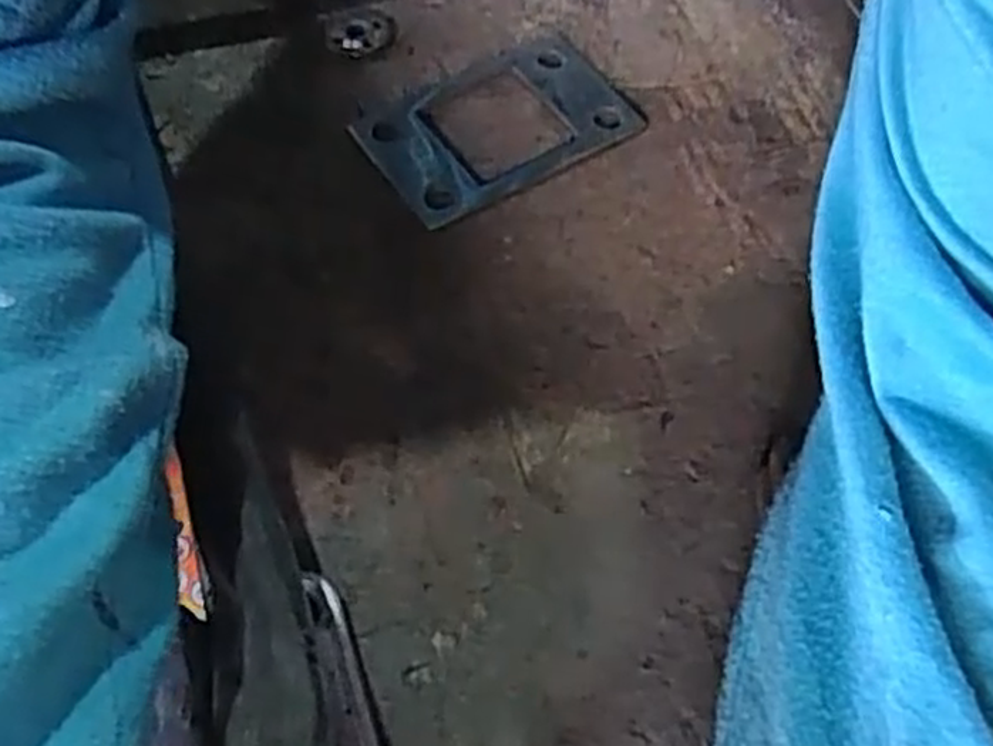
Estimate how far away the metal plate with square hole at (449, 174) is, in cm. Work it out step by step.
Opposite edges: (385, 177), (607, 79)
Real size ≈ 10.2 cm
Size in pixels = √((607 - 385)² + (177 - 79)²) = 243 px
Focal length ≈ 1010 px
Depth = focal length × real size / size in pixels = 1010 × 10.2 / 243 = 42.4 cm
